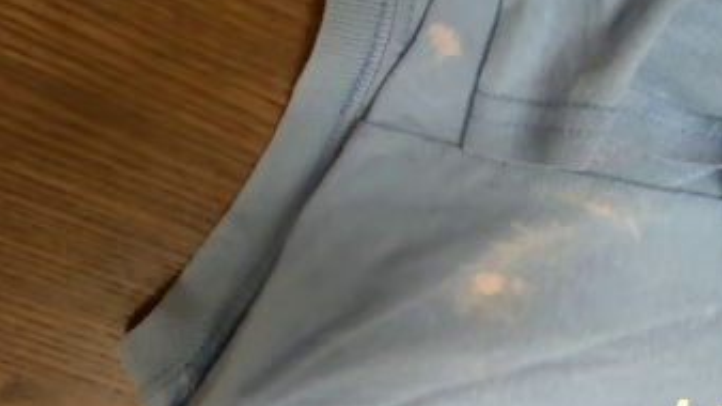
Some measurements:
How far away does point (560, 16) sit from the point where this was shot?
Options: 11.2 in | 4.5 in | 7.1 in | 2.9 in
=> 7.1 in
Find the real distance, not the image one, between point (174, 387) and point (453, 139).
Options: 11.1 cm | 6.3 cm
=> 11.1 cm
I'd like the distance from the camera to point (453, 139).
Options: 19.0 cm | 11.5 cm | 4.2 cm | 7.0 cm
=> 19.0 cm
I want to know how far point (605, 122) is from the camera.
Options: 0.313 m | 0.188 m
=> 0.188 m
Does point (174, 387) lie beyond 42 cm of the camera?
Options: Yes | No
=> No
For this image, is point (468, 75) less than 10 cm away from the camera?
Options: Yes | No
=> No
